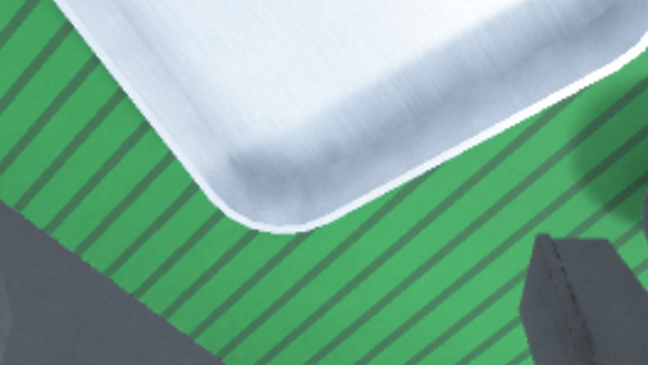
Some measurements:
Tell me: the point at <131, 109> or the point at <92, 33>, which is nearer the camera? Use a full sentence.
Of the point at <131, 109> and the point at <92, 33>, the one in front from the camera's view is the point at <92, 33>.
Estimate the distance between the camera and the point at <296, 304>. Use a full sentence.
From where the picture was taken, the point at <296, 304> is about 43.4cm away.
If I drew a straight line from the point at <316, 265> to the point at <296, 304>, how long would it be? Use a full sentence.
A straight line from the point at <316, 265> to the point at <296, 304> would be 2.4cm long.
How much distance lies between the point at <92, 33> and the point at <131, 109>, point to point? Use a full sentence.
The distance from the point at <92, 33> to the point at <131, 109> is 6.3cm.
